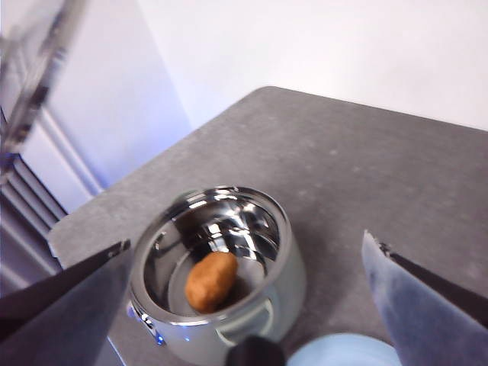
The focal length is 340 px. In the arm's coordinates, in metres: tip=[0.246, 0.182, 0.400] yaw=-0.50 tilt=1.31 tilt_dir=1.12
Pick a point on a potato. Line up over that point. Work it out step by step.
Potato: pixel (211, 281)
Spot straight below the gripper: (273, 338)
Error right in the picture: about -0.105 m
Error up in the picture: about 0.209 m
Picture right, in the arm's axes = (cos(yaw), sin(yaw)) = (cos(-0.50), sin(-0.50)) = (0.878, -0.479)
Picture up, in the arm's axes = (-sin(yaw), cos(yaw)) = (0.479, 0.878)
Move = error right * picture right + error up * picture up = -0.105 * (0.878, -0.479) + 0.209 * (0.479, 0.878) = (0.008, 0.234) m
Goal = tip + move = (0.246, 0.182) + (0.008, 0.234) = (0.254, 0.416) m
Distance to move = sqrt(0.008^2 + 0.234^2) = 0.234 m
Lined up already (within 0.02 m)? 0.234 >= 0.02, so no
